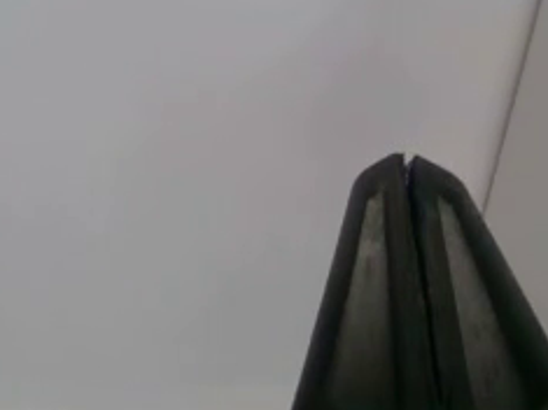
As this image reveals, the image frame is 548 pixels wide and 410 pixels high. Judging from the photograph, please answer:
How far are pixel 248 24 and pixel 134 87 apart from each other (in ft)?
0.398

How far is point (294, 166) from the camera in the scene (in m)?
0.744

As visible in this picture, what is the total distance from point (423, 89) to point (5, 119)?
381 millimetres

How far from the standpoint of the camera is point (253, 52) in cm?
66.8

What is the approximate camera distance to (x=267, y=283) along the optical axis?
84.8 cm

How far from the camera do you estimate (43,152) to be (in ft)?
2.438

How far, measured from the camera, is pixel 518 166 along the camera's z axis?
66.1 cm

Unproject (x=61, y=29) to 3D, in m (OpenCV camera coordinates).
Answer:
(-0.176, -0.148, 0.661)

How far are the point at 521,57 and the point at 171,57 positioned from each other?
307 mm

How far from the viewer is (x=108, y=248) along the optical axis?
0.820m

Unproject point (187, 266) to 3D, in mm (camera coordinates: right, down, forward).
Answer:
(-91, 67, 835)

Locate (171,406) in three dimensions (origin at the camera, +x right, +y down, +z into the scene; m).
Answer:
(-0.130, 0.260, 0.997)

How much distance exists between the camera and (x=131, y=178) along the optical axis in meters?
0.759

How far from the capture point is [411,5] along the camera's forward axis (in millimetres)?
633

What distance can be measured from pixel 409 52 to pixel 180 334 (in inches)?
17.27

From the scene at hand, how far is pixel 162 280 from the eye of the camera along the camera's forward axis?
84.9 cm

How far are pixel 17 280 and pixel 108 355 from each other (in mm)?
149
